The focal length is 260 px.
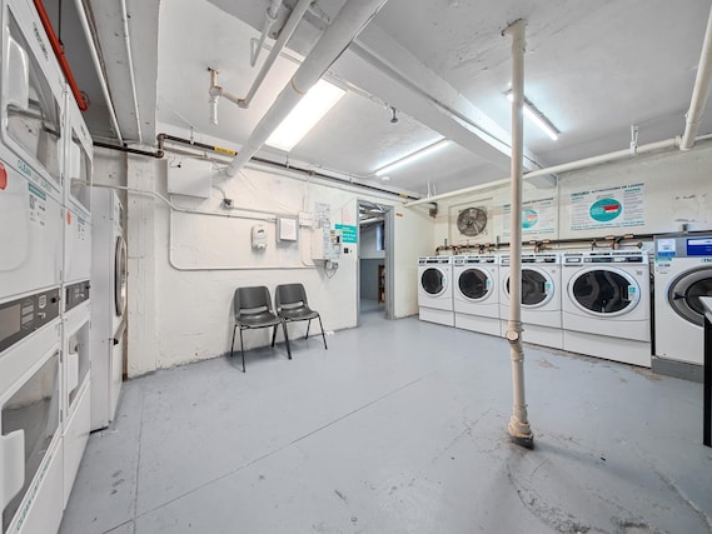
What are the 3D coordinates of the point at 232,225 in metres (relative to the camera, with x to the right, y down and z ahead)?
(-1.38, -0.45, 2.82)

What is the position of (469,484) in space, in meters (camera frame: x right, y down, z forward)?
(0.52, 1.00, 1.21)

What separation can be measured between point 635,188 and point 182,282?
5226 millimetres

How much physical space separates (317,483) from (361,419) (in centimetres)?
53

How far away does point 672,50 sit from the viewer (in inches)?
67.7

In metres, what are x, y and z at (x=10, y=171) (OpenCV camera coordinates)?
(-0.83, -0.23, 0.59)

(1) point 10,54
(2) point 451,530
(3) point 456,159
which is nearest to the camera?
(1) point 10,54

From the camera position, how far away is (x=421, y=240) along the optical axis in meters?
5.00

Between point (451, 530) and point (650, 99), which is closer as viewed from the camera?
point (451, 530)

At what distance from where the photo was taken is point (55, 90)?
880 mm

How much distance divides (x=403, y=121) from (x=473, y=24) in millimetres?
977

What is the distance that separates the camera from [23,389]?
0.70 m

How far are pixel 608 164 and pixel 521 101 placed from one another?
115 inches

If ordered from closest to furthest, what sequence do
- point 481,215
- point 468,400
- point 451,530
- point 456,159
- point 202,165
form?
point 451,530, point 468,400, point 202,165, point 456,159, point 481,215

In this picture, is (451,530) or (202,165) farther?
(202,165)

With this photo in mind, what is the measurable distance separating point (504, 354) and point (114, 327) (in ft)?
11.3

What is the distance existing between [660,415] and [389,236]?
3.46m

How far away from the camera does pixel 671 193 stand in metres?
3.02

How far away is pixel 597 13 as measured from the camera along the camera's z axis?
4.85 feet

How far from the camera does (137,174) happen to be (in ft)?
7.46

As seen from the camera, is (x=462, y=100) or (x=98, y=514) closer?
(x=98, y=514)

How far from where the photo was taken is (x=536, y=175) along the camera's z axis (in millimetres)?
3264

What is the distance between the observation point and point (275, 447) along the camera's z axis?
1.42 metres
